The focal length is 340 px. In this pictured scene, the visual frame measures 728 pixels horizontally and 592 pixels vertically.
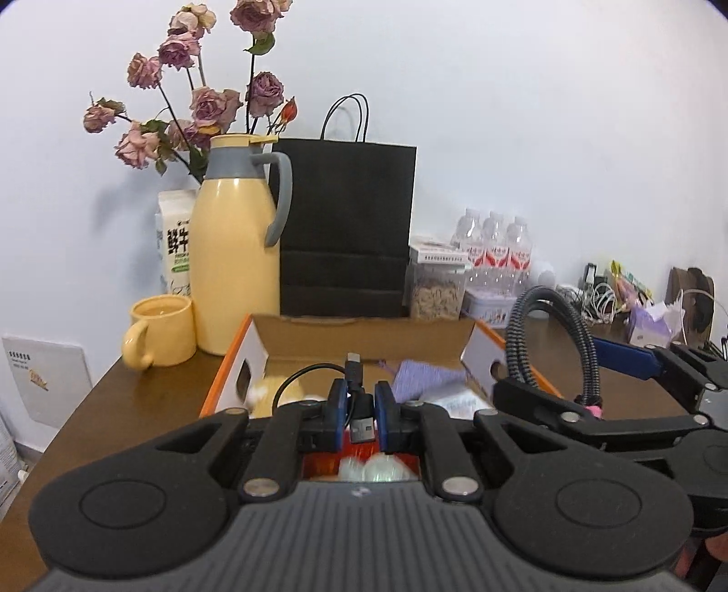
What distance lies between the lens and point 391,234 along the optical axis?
584mm

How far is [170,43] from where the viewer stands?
0.985ft

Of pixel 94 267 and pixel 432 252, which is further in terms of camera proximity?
pixel 94 267

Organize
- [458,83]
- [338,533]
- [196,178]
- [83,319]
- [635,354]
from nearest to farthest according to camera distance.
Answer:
[338,533]
[635,354]
[196,178]
[458,83]
[83,319]

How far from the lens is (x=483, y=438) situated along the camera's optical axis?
0.083 m

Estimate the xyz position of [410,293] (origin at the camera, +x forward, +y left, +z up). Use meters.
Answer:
(0.641, -0.091, 0.022)

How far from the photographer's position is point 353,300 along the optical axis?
0.615m

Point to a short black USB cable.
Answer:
(360,400)

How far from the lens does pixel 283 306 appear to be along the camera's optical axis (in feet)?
1.986

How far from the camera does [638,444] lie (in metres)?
0.080

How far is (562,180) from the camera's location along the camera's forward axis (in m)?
0.706

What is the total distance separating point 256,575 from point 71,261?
0.930 metres

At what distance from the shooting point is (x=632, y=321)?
2.004 ft

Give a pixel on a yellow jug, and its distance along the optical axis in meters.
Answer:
(237, 255), 0.425 meters

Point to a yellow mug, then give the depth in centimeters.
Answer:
[159,330], 39.5 centimeters

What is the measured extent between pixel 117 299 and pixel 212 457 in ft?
2.688

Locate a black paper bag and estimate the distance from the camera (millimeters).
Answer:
(346, 227), 581 millimeters

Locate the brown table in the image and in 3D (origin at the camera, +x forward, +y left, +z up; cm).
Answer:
(137, 400), at (33.2, 27.1, -11.6)

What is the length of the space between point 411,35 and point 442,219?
0.426 meters

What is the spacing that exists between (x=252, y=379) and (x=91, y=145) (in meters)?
0.699

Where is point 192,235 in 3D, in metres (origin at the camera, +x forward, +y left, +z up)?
(0.422, 0.234, 0.095)

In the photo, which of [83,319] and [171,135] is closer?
[171,135]

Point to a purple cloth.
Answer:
[428,378]
